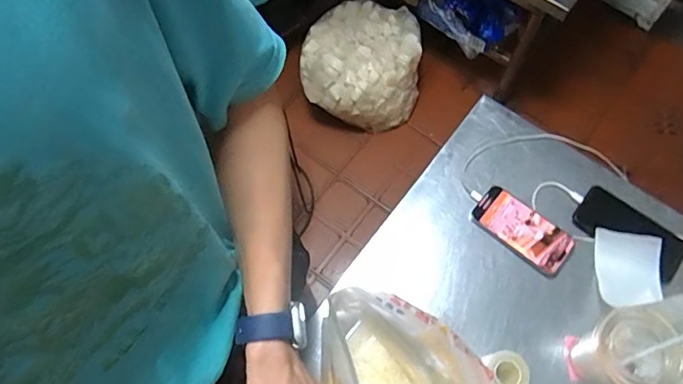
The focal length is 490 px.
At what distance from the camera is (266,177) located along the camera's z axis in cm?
41.8

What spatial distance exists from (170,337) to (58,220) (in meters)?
0.163

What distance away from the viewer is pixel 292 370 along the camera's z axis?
0.400m

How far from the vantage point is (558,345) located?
0.655 m

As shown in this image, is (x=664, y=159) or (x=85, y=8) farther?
(x=664, y=159)

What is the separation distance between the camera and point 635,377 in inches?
21.09

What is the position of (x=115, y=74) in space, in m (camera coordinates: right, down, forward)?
(-0.119, -0.062, 0.266)

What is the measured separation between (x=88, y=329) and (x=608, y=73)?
1861 mm

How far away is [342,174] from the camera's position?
1.566 m

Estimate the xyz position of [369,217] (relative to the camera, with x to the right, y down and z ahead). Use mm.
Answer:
(90, 79, 1534)

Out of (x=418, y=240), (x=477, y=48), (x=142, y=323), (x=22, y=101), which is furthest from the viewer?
(x=477, y=48)

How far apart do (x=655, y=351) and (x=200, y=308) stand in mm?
487

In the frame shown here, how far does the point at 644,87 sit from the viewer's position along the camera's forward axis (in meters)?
1.692

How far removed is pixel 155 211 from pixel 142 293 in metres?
0.070

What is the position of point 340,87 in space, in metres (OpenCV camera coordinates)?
(-0.001, -0.317, 1.485)

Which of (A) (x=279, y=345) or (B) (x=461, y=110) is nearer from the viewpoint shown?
(A) (x=279, y=345)

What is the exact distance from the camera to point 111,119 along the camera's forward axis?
267 mm

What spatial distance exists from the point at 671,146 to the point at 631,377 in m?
1.421

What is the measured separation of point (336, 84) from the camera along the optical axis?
4.867ft

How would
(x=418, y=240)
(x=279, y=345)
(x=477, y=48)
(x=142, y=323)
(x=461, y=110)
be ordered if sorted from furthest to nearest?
(x=461, y=110)
(x=477, y=48)
(x=418, y=240)
(x=279, y=345)
(x=142, y=323)

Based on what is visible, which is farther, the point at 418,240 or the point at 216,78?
the point at 418,240

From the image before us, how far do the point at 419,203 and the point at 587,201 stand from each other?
9.81 inches

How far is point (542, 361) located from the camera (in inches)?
25.58
